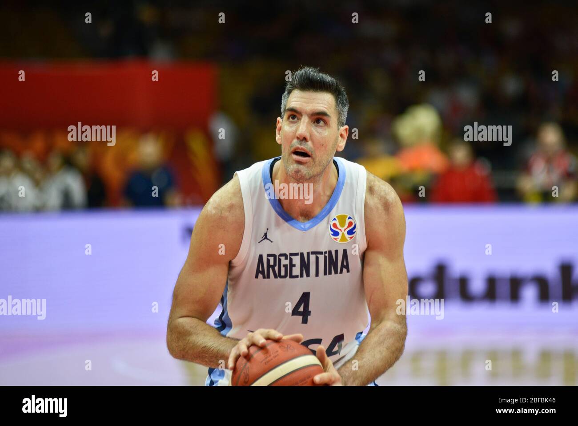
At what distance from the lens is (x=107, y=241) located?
820 cm

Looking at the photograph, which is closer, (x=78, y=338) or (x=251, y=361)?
(x=251, y=361)

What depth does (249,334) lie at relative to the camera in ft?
11.2

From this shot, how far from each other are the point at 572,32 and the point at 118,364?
1316cm

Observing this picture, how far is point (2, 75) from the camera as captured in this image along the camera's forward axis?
10.7m

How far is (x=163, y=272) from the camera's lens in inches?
321

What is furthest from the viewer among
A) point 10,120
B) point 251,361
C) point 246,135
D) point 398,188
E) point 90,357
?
point 246,135

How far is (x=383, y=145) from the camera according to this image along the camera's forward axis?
1293cm

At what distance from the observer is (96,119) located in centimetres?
1079

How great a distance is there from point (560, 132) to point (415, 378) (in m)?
9.73

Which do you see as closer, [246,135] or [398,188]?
[398,188]

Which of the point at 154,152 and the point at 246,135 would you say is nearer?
the point at 154,152

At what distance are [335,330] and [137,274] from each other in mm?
4516

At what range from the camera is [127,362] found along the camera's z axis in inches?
276

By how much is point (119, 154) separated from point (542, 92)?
8.81m

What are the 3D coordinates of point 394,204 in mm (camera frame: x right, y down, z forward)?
(549, -44, 3943)

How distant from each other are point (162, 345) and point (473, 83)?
994 centimetres

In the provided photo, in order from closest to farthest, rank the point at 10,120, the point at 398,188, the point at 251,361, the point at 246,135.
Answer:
the point at 251,361
the point at 398,188
the point at 10,120
the point at 246,135

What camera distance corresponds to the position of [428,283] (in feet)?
26.6

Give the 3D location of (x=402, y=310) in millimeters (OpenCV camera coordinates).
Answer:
(585, 501, 3891)

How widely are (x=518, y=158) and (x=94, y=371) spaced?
379 inches

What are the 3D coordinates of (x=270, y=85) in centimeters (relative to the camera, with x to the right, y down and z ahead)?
(-38, -264, 1562)

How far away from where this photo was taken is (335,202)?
3945 millimetres
